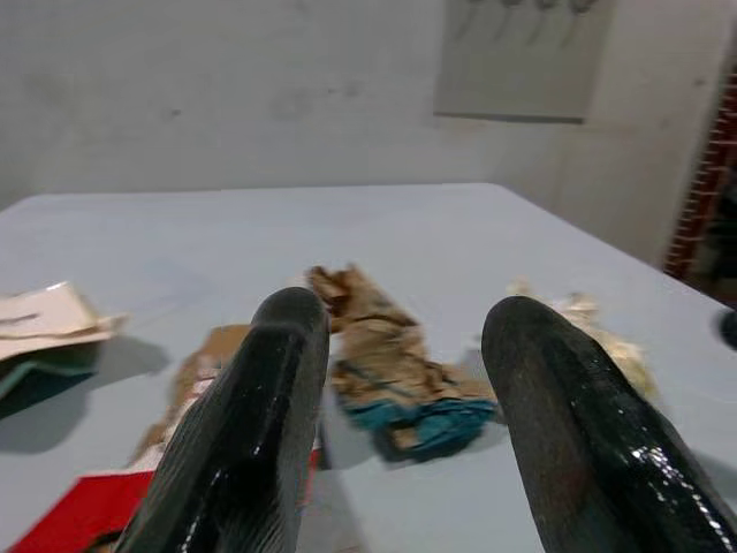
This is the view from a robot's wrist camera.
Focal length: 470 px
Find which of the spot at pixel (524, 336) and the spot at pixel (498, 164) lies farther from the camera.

the spot at pixel (498, 164)

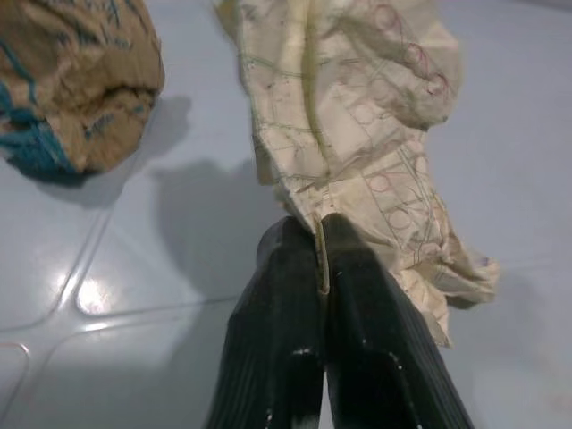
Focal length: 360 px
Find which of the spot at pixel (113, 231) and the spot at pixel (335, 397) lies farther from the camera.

the spot at pixel (113, 231)

